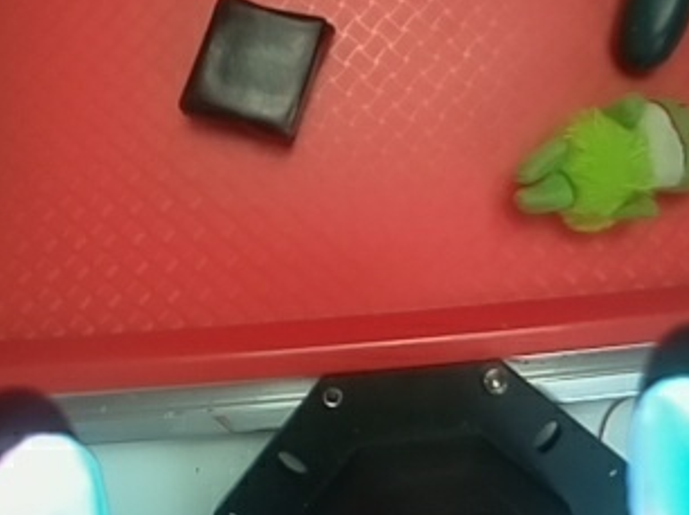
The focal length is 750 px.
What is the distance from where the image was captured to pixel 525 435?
0.270 metres

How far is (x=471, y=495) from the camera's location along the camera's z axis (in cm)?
22.1

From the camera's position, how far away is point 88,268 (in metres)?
0.289

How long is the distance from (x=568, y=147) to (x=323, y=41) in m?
0.096

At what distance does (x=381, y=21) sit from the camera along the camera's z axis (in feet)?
0.926

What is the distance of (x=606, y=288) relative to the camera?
0.287 metres

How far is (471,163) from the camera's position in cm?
28.5

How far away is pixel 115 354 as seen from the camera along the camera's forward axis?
28.0 cm

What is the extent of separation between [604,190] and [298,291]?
0.119 metres

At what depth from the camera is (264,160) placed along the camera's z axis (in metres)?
0.286

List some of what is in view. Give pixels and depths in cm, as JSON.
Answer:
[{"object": "green animal", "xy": [615, 165], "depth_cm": 25.3}]

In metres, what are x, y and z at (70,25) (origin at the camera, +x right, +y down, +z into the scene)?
(-0.107, -0.090, 0.283)

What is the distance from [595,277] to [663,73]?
0.281ft

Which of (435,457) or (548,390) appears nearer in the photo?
(435,457)

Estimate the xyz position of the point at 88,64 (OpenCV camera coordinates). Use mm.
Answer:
(-100, -75, 284)

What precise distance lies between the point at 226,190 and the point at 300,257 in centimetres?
3.9
